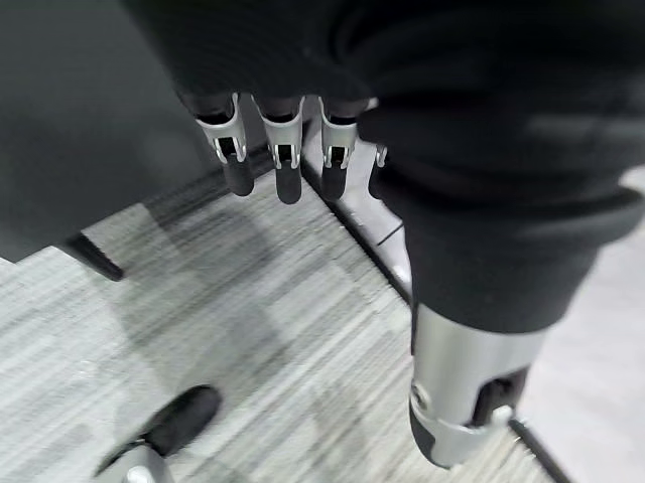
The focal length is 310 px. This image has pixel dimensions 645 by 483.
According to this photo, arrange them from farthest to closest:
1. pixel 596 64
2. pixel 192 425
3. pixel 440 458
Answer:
pixel 192 425 → pixel 440 458 → pixel 596 64

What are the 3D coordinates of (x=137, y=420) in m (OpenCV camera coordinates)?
(-0.321, 0.268, 0.529)

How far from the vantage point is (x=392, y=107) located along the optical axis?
6.0 centimetres

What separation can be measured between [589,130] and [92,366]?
2.263 feet

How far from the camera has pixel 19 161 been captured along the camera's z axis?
0.222 metres

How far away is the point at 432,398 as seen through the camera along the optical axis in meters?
0.103

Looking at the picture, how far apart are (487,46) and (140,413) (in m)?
0.661

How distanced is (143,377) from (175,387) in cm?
5.7

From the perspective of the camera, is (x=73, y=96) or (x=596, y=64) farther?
(x=73, y=96)

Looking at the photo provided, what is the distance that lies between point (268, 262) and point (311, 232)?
11.2 centimetres

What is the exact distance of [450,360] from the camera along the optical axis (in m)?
0.089

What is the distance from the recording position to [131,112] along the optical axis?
234 mm

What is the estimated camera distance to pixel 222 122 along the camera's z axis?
0.410ft

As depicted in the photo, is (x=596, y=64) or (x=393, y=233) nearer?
(x=596, y=64)

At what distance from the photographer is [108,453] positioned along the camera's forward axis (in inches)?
20.12

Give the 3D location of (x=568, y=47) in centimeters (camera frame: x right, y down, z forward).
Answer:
(3.1, -2.8, 4.1)

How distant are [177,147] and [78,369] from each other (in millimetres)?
472

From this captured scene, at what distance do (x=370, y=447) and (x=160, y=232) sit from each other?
0.562 m

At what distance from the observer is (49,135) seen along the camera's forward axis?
21.8 centimetres

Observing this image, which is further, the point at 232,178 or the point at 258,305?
the point at 258,305

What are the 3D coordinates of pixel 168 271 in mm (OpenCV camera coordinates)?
(-304, 22, 598)

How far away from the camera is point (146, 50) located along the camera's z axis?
20.4 centimetres

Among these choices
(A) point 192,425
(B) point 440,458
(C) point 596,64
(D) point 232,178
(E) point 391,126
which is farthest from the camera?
(A) point 192,425
